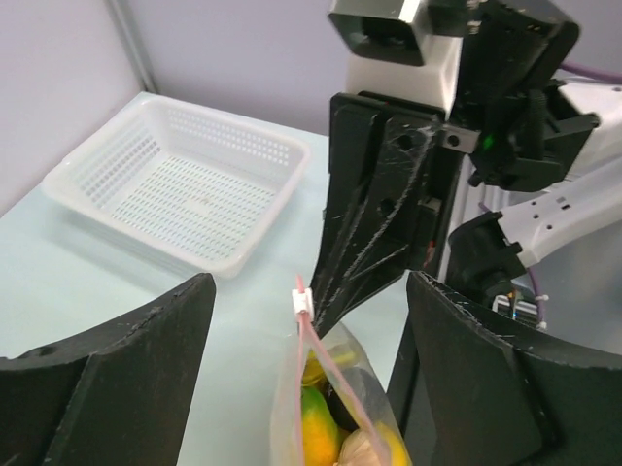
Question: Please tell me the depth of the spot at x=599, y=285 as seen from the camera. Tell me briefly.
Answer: The estimated depth of the spot at x=599, y=285 from the camera is 56.6 centimetres.

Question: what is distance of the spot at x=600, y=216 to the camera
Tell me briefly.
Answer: The spot at x=600, y=216 lies at roughly 38.4 centimetres from the camera.

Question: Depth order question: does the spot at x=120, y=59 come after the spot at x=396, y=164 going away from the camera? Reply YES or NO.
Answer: YES

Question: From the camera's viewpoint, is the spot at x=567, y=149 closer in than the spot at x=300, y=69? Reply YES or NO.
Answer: YES

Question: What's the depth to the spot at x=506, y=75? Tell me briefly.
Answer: The distance from the camera to the spot at x=506, y=75 is 22.6 centimetres.

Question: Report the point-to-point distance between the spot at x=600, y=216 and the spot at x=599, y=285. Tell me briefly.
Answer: The estimated distance from the spot at x=599, y=285 to the spot at x=600, y=216 is 24.7 centimetres.

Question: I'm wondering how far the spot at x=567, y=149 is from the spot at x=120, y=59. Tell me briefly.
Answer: A string stretched from the spot at x=120, y=59 to the spot at x=567, y=149 would measure 87.8 centimetres.

